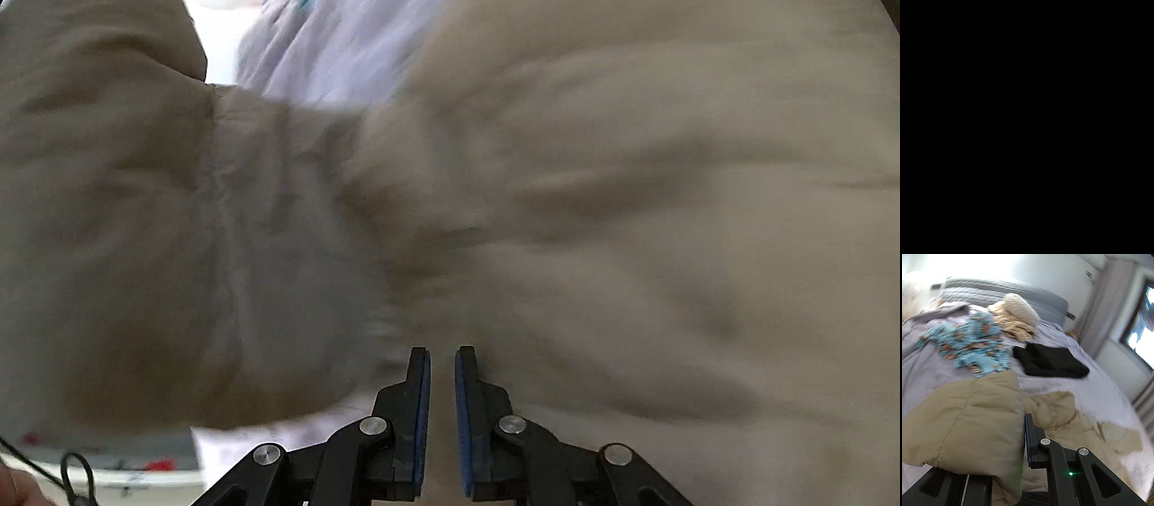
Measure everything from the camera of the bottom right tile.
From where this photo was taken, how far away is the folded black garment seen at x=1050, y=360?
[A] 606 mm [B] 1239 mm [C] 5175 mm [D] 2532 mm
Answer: [A] 606 mm
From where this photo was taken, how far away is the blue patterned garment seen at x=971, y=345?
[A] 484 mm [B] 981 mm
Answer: [A] 484 mm
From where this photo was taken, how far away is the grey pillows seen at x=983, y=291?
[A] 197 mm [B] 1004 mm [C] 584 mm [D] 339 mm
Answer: [B] 1004 mm
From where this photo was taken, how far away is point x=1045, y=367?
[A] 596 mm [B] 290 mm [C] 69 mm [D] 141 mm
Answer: [A] 596 mm
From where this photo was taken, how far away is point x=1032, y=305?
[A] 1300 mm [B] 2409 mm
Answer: [A] 1300 mm
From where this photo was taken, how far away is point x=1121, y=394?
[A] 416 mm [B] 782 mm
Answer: [B] 782 mm
